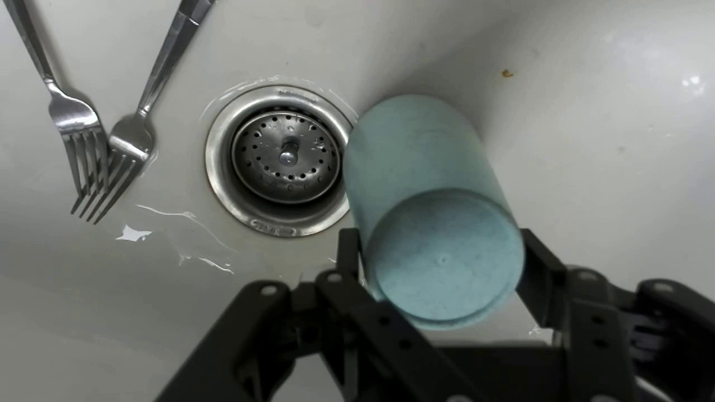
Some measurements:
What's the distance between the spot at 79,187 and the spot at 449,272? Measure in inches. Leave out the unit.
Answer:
10.8
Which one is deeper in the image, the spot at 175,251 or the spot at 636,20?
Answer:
spot at 175,251
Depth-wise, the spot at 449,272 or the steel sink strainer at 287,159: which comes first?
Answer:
spot at 449,272
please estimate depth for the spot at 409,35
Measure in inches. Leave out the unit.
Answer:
10.9
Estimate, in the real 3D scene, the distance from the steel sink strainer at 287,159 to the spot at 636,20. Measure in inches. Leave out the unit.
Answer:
10.3
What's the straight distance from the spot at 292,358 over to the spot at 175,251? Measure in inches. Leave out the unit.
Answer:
10.2
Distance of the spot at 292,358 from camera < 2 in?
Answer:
No.
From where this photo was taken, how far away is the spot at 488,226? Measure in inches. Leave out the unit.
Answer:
6.6
